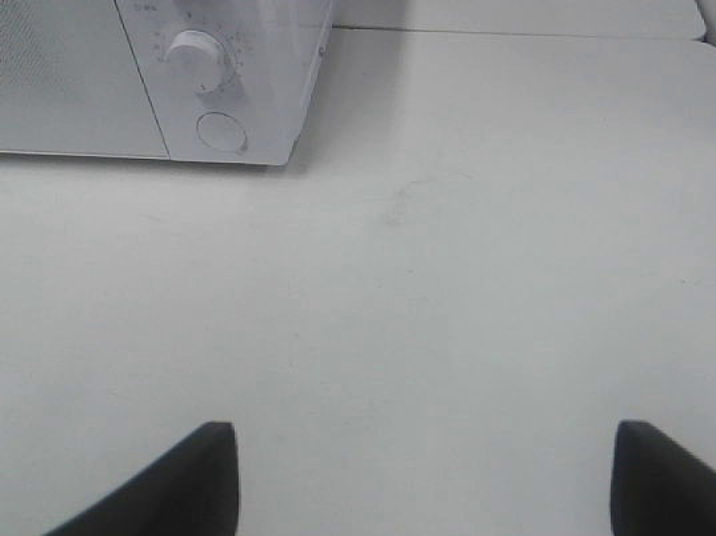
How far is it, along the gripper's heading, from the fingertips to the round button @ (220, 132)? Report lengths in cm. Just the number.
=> 41.1
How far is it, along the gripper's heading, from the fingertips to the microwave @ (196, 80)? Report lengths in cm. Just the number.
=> 37.1
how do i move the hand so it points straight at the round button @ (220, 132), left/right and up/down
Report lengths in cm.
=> 14.5 to the left, 0.7 up
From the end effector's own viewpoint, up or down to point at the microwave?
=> up
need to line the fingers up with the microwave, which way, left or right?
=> left
